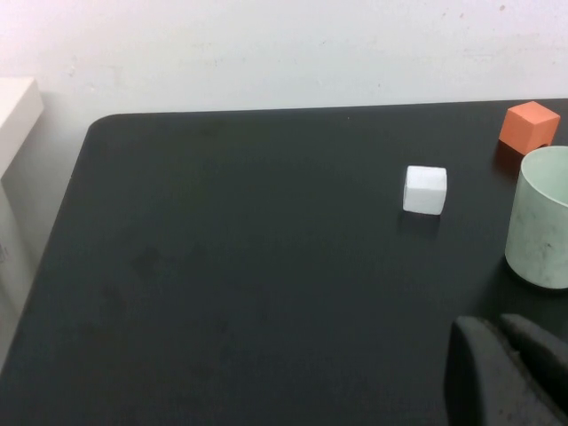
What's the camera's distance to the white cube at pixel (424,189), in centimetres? 46.0 centimetres
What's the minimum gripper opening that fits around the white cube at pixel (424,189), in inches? 1.4 inches
